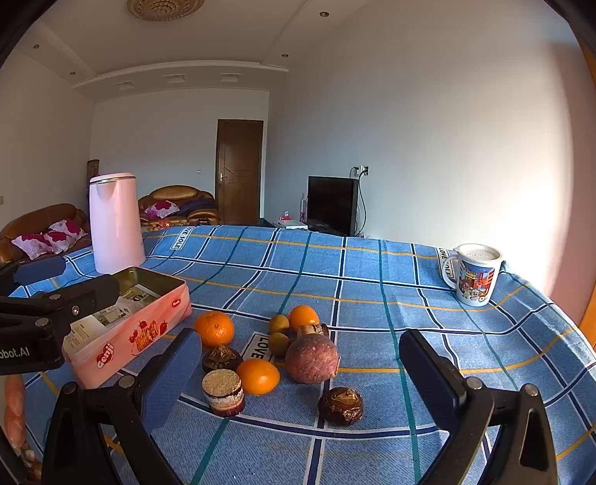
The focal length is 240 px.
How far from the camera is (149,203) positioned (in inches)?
129.47

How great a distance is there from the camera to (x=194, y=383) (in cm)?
18.5

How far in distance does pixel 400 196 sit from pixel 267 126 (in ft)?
11.788

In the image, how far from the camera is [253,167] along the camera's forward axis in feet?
14.622

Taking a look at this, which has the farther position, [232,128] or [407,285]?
[232,128]

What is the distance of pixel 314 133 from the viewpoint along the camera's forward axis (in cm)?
253.8

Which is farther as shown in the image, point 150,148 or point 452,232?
point 150,148

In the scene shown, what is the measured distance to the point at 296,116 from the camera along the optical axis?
2951mm

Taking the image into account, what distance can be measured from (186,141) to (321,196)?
308.8 centimetres

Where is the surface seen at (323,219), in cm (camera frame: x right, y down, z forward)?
(22.8, -20.0, 210.6)

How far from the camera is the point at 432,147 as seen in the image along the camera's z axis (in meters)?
1.179

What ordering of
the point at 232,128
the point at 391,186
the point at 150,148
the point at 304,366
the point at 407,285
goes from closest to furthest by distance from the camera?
the point at 304,366 < the point at 407,285 < the point at 391,186 < the point at 150,148 < the point at 232,128

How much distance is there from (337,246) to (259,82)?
170.44 inches

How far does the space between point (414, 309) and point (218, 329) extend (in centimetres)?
29.1

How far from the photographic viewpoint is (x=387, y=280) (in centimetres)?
43.6

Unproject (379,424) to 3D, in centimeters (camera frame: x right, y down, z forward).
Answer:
(6.9, 15.1, 14.9)

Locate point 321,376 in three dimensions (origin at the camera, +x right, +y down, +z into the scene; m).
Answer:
(0.020, 0.118, 0.187)

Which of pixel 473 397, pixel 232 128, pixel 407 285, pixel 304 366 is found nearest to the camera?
pixel 473 397

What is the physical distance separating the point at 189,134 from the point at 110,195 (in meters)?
4.132

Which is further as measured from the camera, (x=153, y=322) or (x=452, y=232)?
(x=452, y=232)

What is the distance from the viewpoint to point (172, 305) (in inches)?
10.56

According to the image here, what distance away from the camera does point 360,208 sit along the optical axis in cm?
182.8

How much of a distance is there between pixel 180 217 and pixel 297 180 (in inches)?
68.62
